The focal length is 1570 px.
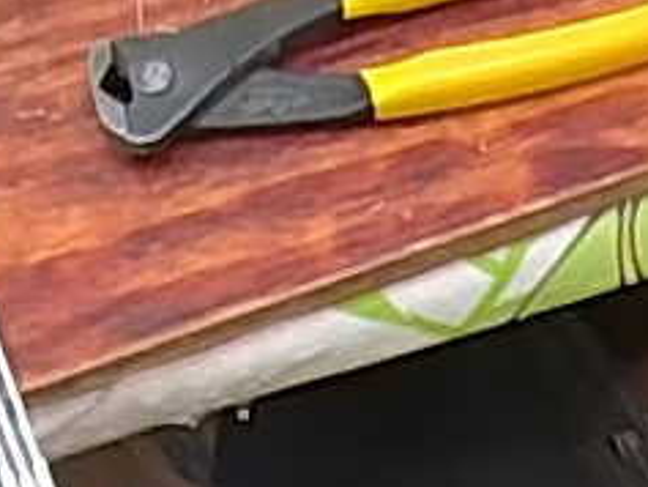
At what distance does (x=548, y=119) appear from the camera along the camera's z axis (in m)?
0.36

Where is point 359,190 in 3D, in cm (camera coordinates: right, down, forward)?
(0.8, -1.2, 35.6)

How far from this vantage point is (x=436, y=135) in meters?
0.36

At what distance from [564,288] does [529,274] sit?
0.01 meters

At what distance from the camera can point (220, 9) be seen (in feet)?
1.24

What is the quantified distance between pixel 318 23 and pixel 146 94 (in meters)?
0.04

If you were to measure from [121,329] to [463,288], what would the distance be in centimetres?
8.1

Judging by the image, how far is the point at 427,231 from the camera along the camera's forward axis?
0.35 metres

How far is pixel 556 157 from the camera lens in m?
0.36

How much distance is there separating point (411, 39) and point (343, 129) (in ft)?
0.10

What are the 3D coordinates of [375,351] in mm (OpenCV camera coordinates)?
(12, 26, 376)

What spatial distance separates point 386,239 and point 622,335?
68.8cm

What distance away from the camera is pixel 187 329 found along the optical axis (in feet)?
1.12

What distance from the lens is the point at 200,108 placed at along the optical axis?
1.159 ft

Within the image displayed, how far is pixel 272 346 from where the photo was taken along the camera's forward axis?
357 mm

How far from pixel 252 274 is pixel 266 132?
37 mm

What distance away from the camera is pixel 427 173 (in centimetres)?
35.9

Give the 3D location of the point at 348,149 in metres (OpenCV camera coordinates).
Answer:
(0.006, -0.022, 0.360)
